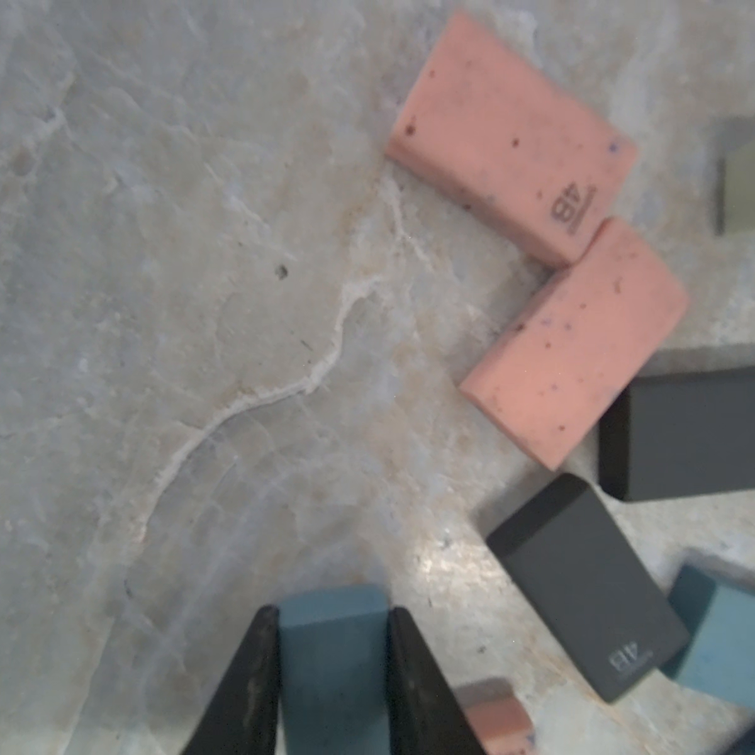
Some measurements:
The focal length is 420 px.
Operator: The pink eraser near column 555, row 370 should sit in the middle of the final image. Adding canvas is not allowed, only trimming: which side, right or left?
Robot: left
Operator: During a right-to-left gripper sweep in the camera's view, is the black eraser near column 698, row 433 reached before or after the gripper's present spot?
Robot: before
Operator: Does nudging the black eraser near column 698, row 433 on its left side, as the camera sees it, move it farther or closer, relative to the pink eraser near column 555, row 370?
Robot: farther
